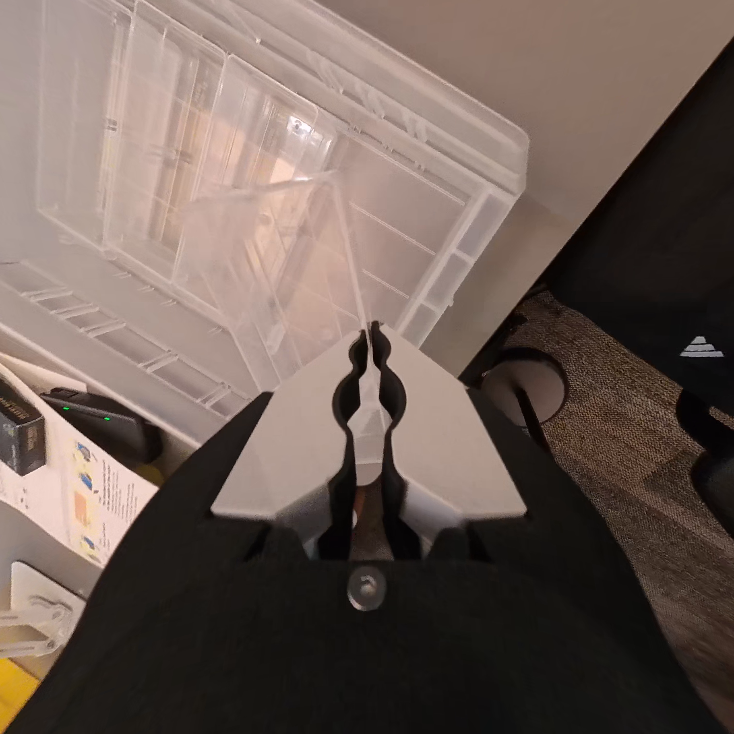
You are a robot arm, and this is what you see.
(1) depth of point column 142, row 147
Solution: Estimated at 23.8 centimeters.
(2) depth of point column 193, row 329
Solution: Estimated at 27.2 centimeters.
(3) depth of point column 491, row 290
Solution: Estimated at 22.1 centimeters.
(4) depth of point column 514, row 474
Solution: Estimated at 7.1 centimeters.
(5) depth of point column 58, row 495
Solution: Estimated at 41.6 centimeters.
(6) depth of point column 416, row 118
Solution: Estimated at 13.5 centimeters.
